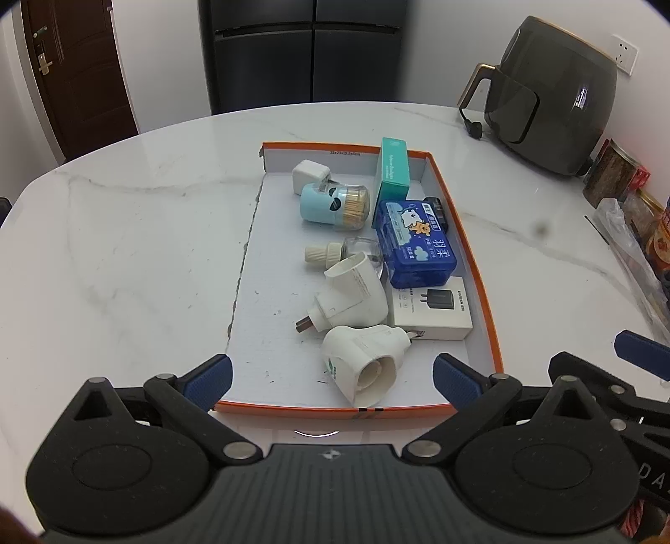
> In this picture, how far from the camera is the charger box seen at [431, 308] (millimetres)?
271 millimetres
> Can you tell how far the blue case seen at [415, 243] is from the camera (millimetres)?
270 millimetres
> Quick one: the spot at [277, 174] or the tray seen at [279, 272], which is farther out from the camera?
The spot at [277, 174]
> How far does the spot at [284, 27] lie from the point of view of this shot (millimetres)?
935 millimetres
